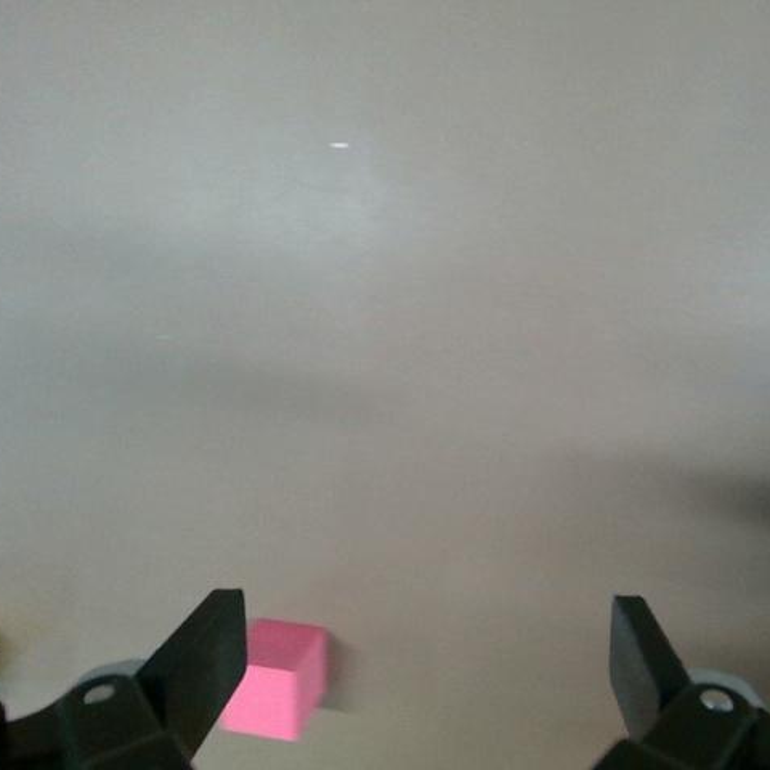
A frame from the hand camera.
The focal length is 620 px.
[request] how much do i slide the jaws over and up or down so they're lined up on the pink block @ [279, 690]
(Unit: millimetres) Use signs: + is left and up.
[reply] 131, -185
[request] How far forward until the jaws are level with the pink block @ [279, 690] in millimetres?
[reply] 280
